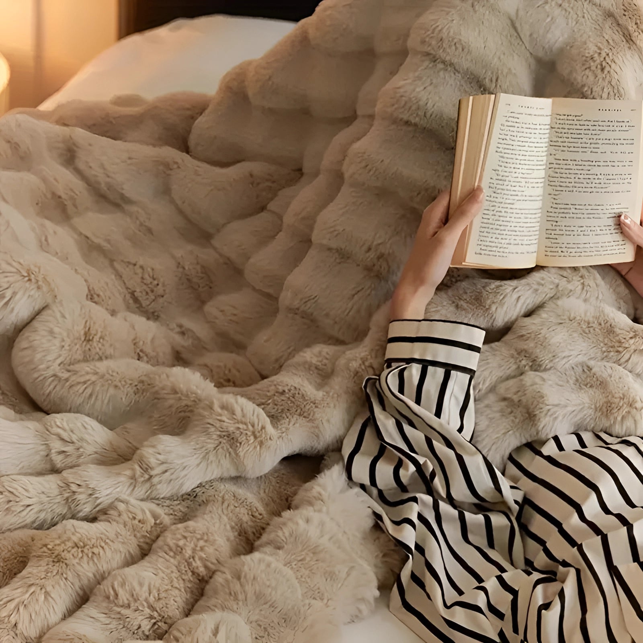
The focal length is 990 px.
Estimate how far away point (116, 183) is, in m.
1.358
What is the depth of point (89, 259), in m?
1.304
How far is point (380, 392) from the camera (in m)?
1.106
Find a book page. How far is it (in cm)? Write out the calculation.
Position in the image: (512, 185)
Opposite edges: (500, 266), (527, 96)
Size in the image = √((527 - 500)² + (266 - 96)²) = 172 px
Actual size ≈ 19.5 cm
Depth = focal length · actual size / size in the image = 990 · 19.5 / 172 = 112.2 cm
